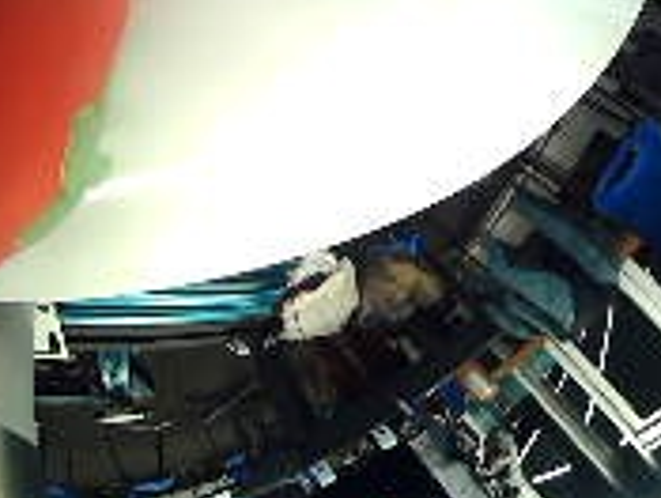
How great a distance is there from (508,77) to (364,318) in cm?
122.3

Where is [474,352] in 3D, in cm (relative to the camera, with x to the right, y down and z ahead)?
(47.0, 35.7, 84.2)

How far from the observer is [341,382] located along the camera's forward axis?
1.441 m

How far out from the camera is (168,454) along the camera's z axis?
249.3cm

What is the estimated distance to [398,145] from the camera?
170mm

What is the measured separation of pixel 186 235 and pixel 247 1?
0.115 meters

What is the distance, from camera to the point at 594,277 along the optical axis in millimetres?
904

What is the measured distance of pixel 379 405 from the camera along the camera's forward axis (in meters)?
0.797

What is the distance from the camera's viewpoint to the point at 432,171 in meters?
0.206

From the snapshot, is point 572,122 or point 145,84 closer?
point 145,84

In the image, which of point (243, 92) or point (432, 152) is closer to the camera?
point (243, 92)

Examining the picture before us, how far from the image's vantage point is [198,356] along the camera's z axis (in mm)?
1633

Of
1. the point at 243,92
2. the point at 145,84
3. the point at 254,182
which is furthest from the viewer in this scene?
the point at 254,182

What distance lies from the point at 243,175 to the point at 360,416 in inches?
33.74

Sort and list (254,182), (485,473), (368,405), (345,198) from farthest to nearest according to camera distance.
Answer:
1. (485,473)
2. (368,405)
3. (345,198)
4. (254,182)

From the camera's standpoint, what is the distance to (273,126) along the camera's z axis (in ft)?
0.416

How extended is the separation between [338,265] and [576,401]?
4.066 metres

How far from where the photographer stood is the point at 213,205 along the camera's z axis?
0.465ft

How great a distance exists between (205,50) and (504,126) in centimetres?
23.6

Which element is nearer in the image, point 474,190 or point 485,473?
point 485,473

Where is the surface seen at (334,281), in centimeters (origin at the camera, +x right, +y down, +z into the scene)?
(1.3, 12.3, 108.2)

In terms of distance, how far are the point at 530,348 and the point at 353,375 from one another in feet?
4.350

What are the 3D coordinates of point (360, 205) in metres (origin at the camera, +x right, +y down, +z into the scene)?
(0.021, -0.030, 0.194)
